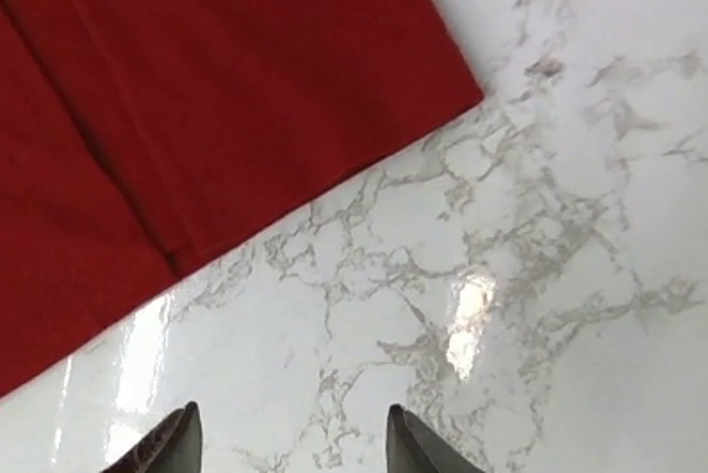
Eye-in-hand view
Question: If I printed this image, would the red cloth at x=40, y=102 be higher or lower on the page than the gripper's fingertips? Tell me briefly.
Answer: In the image, the red cloth at x=40, y=102 appears higher than the gripper's fingertips.

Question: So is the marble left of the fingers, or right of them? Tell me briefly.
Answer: Should be right.

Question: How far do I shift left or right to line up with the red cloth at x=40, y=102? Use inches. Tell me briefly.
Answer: 4.0 in left to line up with the red cloth.

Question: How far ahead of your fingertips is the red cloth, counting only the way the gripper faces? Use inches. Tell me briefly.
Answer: About 6.7 in.

